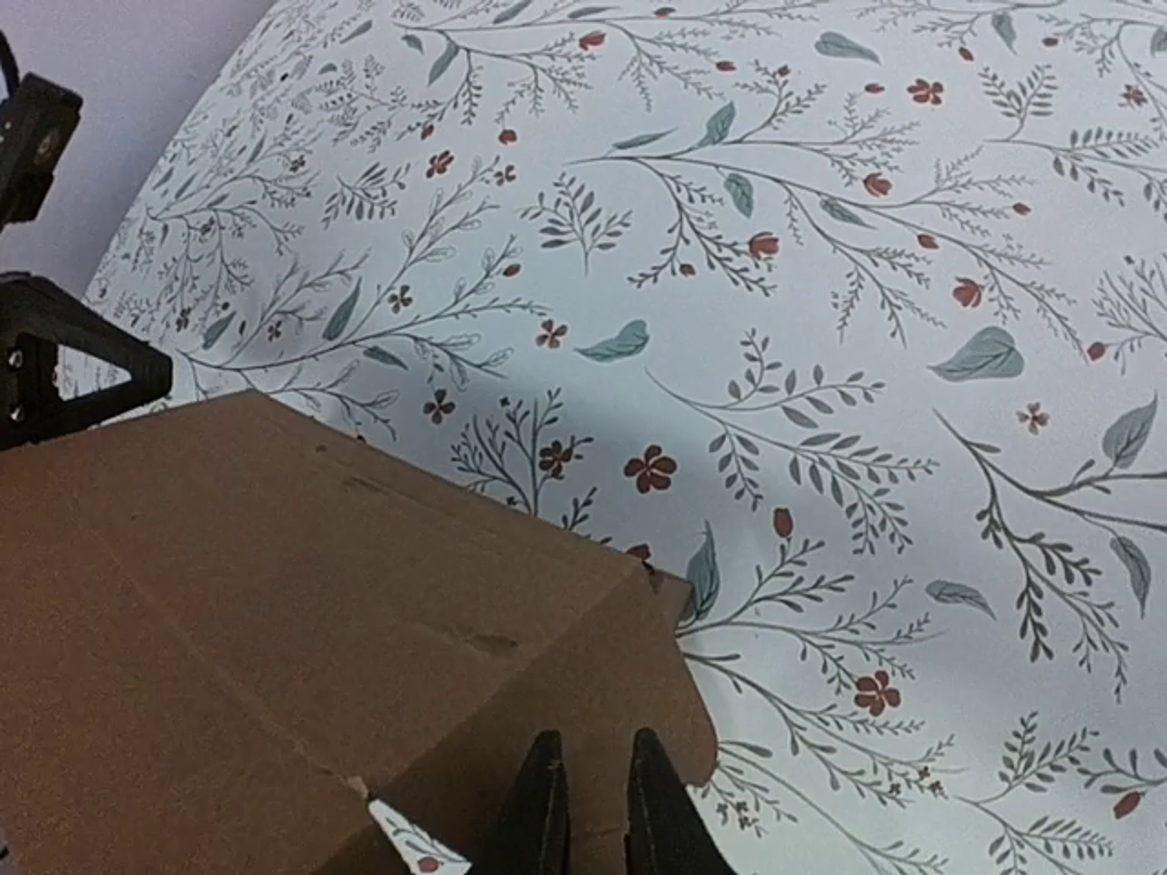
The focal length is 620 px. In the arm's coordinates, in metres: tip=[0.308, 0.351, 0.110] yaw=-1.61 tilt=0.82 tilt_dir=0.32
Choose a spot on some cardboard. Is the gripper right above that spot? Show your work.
Cardboard: pixel (265, 620)
Going straight down, the gripper lands at: (705, 692)
Error right in the picture ≈ -0.057 m
Error up in the picture ≈ 0.021 m
Picture right, in the arm's axes = (cos(yaw), sin(yaw)) = (cos(-1.61), sin(-1.61)) = (-0.039, -0.999)
Picture up, in the arm's axes = (-sin(yaw), cos(yaw)) = (0.999, -0.039)
Move = error right * picture right + error up * picture up = -0.057 * (-0.039, -0.999) + 0.021 * (0.999, -0.039) = (0.023, 0.056) m
Goal = tip + move = (0.308, 0.351) + (0.023, 0.056) = (0.331, 0.407) m
Distance to move = sqrt(0.023^2 + 0.056^2) = 0.061 m
Lined up (within 0.02 m)? 0.061 >= 0.02, so no
